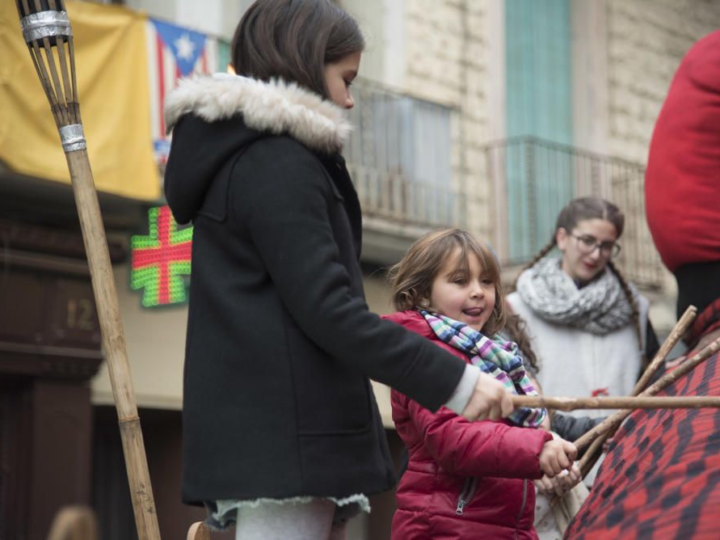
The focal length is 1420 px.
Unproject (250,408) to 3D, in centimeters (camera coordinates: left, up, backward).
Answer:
(22, -28, -283)

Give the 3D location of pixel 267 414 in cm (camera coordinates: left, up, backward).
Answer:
(18, -29, -282)

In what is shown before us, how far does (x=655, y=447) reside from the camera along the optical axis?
3.32m

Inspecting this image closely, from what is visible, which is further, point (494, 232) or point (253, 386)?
point (494, 232)

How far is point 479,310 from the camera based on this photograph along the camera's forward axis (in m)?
3.70

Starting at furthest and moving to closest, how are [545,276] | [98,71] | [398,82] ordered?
[398,82] → [98,71] → [545,276]

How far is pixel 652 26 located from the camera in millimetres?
15075

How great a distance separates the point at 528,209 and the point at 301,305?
11135 millimetres

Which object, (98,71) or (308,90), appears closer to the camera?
(308,90)

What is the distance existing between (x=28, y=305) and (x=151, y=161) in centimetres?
128

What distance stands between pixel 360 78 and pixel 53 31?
853 cm

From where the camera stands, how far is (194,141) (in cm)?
298

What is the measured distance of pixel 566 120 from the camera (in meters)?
14.4

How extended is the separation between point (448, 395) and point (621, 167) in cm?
1193

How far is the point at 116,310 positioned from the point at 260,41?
785 mm

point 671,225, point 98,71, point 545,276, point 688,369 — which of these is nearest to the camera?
point 688,369

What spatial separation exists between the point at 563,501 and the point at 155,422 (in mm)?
7106

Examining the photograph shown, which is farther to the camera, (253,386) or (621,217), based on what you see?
(621,217)

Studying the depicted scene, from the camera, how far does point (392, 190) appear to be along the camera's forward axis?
1213 centimetres

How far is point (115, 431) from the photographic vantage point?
10.8 metres

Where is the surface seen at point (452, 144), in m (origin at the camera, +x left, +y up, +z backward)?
(-0.83, 1.14, -12.85)

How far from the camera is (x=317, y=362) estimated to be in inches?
113

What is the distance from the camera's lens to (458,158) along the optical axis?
13.1m
